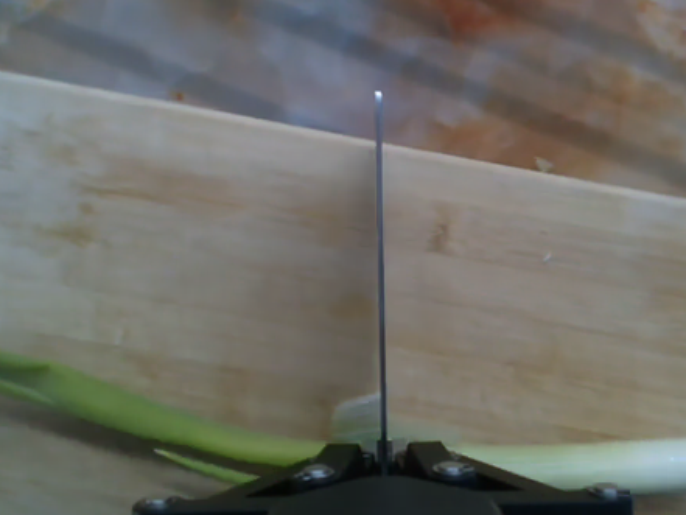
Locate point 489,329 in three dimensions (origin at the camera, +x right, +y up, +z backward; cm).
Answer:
(5.8, -2.9, -27.7)

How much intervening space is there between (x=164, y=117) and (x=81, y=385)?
11.0cm

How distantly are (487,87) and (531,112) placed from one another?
0.069 feet

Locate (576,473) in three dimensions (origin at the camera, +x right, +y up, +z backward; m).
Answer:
(0.090, -0.083, -0.265)

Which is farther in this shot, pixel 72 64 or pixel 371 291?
pixel 72 64

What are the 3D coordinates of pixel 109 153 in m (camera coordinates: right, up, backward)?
(-0.091, 0.041, -0.284)

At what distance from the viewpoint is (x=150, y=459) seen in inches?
11.40

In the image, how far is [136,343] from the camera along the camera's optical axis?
28.7cm

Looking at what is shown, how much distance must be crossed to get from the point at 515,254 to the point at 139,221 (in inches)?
5.88

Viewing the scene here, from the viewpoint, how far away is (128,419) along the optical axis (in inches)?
11.20

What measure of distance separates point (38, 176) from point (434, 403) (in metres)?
0.180

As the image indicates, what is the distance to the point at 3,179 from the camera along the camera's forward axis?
0.945ft

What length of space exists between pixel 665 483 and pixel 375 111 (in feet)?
0.612

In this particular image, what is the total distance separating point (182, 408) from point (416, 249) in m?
0.113

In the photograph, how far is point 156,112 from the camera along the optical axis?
283mm

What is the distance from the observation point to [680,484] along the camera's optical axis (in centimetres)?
26.6

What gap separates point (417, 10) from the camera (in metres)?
0.290

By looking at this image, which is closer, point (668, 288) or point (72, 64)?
point (668, 288)

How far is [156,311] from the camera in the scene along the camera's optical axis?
0.286 metres

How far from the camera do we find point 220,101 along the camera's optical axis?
297 mm
